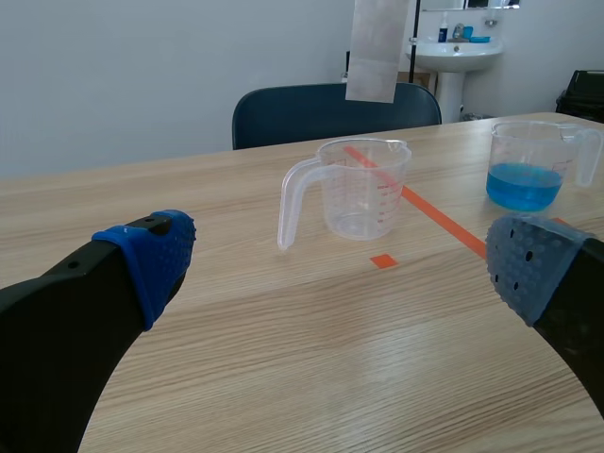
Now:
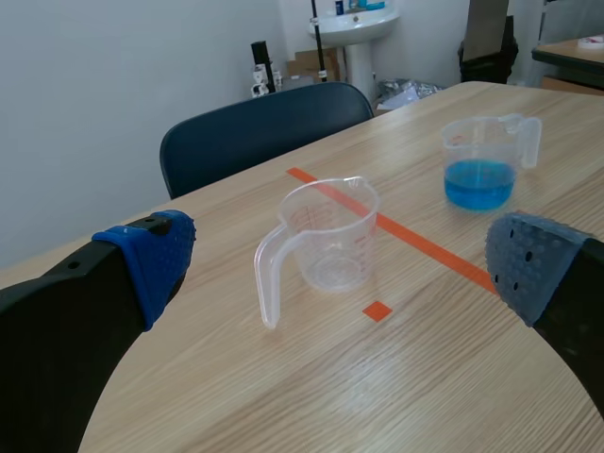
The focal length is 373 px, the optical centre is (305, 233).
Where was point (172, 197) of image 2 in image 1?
[234, 148]
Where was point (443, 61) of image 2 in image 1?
[538, 107]
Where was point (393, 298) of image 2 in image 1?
[402, 255]
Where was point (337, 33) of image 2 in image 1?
[433, 57]
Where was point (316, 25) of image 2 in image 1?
[414, 45]
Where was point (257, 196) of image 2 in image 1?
hidden
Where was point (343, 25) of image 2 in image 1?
[441, 52]
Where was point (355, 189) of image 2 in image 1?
[393, 150]
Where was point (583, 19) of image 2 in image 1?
out of view
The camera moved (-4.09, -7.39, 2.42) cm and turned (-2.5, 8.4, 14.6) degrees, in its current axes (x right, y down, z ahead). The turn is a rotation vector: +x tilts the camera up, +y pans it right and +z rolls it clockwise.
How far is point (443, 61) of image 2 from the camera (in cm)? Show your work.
In image 1: (538, 107)
Lens distortion: small
With the camera's turn undone = (538, 107) rotated by (2.5, -8.4, -14.6) degrees = (434, 53)
Disparity in x = 434 - 443 = -9 px, too small to triangulate
Estimated depth ≈ 251.8 cm
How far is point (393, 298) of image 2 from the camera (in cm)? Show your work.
In image 1: (402, 255)
Lens distortion: small
With the camera's turn undone = (402, 255) rotated by (2.5, -8.4, -14.6) degrees = (346, 221)
Disparity in y = 221 - 298 = -77 px
Pixels from centre = 221 - 233 = -12 px
Depth = (focal length * move down - pixels from centre * move ahead) / disparity = (373 * (-7.39) - (-12) * 2.42) / (-77) = (-2756.47 - (-29.04)) / (-77) = -2727.43 / (-77) = 35.4 cm
